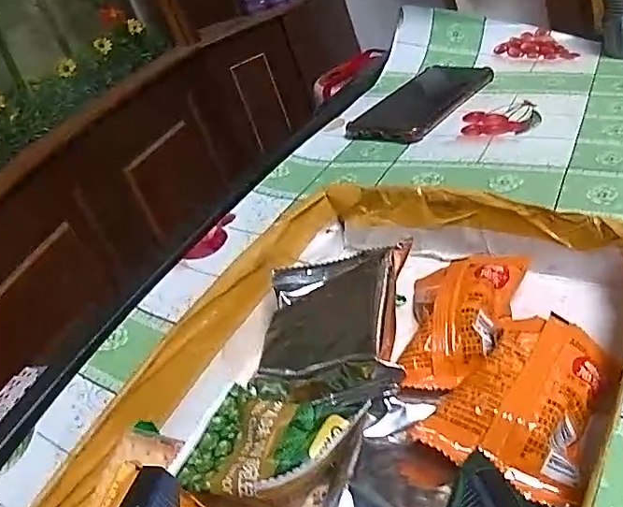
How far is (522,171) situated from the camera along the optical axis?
0.378 meters

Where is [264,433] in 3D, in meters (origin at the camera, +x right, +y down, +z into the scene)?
(-0.017, 0.063, 0.195)

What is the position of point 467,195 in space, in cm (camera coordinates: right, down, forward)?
(8.1, -3.2, 29.4)

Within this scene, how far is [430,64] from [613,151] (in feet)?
0.954

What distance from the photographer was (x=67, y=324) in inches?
42.25

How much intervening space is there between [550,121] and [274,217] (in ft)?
0.780

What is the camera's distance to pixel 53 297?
104.8cm

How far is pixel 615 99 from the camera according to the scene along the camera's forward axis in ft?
1.445

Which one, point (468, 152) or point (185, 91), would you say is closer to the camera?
point (468, 152)

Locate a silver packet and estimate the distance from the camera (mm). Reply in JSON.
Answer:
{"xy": [333, 322], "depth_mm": 232}

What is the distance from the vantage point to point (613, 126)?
40.2 centimetres

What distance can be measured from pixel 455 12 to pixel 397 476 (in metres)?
0.584

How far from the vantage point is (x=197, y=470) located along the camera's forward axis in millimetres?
201

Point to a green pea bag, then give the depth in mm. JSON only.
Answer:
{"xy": [273, 448], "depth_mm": 191}

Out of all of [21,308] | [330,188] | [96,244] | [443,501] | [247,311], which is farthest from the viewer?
[96,244]

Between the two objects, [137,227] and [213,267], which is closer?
[213,267]

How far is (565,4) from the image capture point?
4.295 ft

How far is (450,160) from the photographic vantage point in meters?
0.420

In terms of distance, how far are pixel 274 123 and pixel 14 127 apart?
73.1 cm
